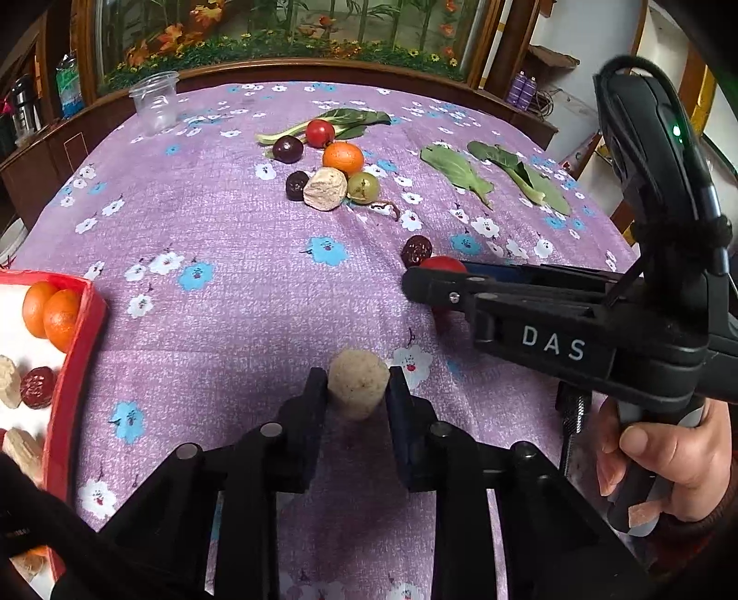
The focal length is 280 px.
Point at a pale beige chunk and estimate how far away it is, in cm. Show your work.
Location: (357, 386)
Edge pixels: (328, 379), (385, 389)
Apparent size = √((385 - 328)² + (389 - 379)²) = 58 px
Real size ≈ 2.3 cm
Distance from the camera = focal length · real size / apparent size = 280 · 2.3 / 58 = 11.1 cm
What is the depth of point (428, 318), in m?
0.161
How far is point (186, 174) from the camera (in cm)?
21.6
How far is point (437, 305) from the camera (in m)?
0.130
